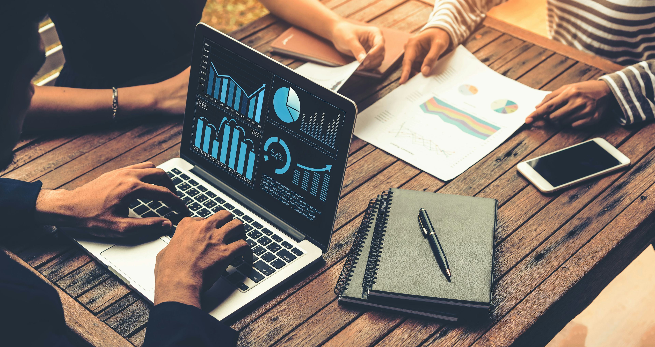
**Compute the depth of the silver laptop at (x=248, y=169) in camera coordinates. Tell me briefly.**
Depth: 83.4 cm.

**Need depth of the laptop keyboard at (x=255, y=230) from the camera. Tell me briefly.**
81.9 cm.

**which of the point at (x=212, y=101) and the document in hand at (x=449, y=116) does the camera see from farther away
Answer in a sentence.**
The document in hand at (x=449, y=116) is deeper.

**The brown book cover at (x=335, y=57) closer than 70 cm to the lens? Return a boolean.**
false

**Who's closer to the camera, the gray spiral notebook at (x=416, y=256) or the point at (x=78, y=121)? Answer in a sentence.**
The gray spiral notebook at (x=416, y=256) is in front.

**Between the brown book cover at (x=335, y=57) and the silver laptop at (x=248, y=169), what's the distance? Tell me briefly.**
Roughly 37.8 cm.

